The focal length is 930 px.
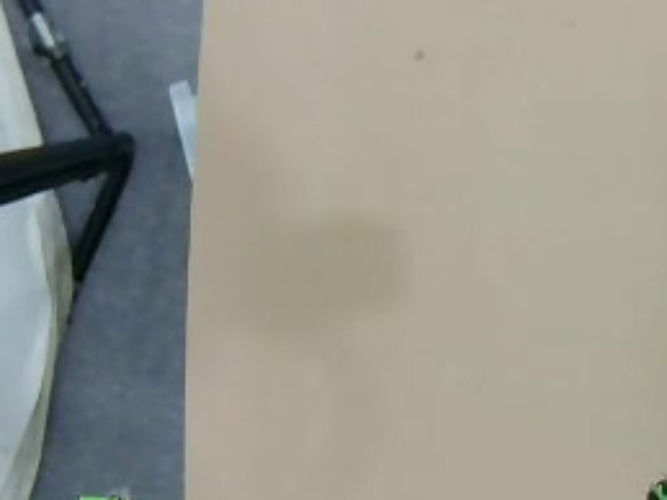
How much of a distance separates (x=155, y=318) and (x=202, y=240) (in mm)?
967

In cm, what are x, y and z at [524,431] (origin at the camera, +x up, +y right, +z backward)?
(-6.8, 7.1, -34.0)

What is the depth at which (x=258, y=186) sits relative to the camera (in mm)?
328

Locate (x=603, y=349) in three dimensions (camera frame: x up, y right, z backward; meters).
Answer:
(-0.037, 0.099, -0.333)

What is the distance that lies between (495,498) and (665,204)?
12.8cm

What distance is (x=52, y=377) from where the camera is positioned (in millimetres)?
1301

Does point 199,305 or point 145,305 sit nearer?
point 199,305

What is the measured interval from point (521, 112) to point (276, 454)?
0.155 meters

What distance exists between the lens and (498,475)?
1.128ft

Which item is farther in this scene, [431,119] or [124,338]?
[124,338]

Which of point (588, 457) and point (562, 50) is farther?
point (588, 457)

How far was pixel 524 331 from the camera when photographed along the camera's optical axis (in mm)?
333

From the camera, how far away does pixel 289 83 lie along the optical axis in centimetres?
32.1

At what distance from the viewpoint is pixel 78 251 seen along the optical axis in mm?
1225

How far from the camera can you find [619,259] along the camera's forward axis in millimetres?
327

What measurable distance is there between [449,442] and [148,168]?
0.959m

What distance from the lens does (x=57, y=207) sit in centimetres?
119.9

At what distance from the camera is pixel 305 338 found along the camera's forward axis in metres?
0.337

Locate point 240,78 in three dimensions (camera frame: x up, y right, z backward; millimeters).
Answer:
(59, -33, -321)

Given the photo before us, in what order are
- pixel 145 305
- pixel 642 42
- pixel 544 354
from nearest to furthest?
pixel 642 42 → pixel 544 354 → pixel 145 305

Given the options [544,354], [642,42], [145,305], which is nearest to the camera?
[642,42]

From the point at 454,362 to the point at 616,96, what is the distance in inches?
4.41

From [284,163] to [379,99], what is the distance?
0.040 meters
